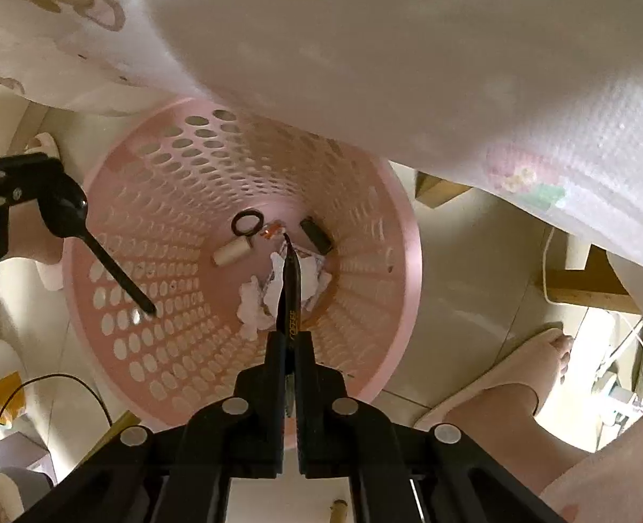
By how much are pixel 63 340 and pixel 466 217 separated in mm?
633

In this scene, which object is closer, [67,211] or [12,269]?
[67,211]

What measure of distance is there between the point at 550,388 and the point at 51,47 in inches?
22.51

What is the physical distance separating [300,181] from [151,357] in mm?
223

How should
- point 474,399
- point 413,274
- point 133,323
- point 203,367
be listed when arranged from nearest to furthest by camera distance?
1. point 413,274
2. point 133,323
3. point 203,367
4. point 474,399

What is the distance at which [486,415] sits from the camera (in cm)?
32.5

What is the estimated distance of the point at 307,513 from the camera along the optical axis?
1.327ft

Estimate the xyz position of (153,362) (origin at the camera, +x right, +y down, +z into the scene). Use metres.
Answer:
(-0.134, 0.083, 0.232)

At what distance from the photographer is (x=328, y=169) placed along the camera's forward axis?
25.6 cm

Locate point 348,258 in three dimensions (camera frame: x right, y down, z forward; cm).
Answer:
(2.8, -0.4, 34.1)

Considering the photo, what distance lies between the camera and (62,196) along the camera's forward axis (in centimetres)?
12.0

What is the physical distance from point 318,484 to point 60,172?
483 mm

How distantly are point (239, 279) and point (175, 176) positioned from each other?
16.6 cm

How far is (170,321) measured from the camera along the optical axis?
0.958 feet

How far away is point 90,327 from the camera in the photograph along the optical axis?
0.621 ft

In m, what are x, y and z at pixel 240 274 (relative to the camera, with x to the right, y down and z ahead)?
(-0.099, 0.016, 0.394)

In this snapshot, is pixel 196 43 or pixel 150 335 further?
pixel 150 335

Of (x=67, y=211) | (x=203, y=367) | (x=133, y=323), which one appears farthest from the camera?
(x=203, y=367)

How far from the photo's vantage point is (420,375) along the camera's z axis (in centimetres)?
40.0

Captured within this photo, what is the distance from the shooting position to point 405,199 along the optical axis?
18.6 cm

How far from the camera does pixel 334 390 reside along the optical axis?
0.291ft

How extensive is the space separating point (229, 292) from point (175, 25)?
0.35 metres

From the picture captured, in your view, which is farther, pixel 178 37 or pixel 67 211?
pixel 67 211
